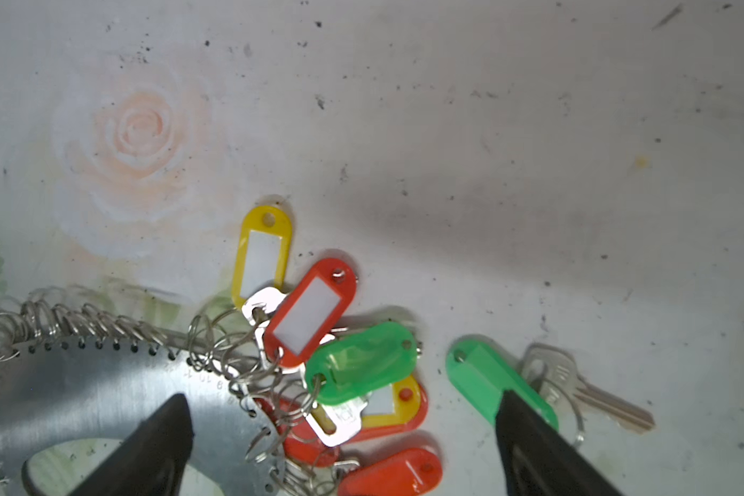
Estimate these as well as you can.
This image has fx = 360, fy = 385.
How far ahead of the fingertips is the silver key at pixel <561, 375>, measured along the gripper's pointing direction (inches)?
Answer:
1.5 in
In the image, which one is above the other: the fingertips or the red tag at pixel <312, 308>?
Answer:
The red tag at pixel <312, 308>
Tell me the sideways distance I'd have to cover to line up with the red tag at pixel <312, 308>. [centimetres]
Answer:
1.2 cm to the left
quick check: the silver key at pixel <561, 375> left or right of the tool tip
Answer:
Right
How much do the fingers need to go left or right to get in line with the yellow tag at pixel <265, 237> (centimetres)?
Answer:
3.3 cm to the left
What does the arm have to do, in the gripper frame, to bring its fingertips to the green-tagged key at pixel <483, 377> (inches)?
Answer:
2.3 in to the right / 1.4 in down / 1.6 in forward
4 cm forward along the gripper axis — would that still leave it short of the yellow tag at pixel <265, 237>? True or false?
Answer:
True
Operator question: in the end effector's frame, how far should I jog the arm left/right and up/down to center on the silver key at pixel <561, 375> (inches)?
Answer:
3.6 in to the right / 1.4 in down
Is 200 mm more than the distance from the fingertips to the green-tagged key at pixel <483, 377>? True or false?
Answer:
True
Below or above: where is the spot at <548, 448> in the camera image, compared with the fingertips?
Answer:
Below
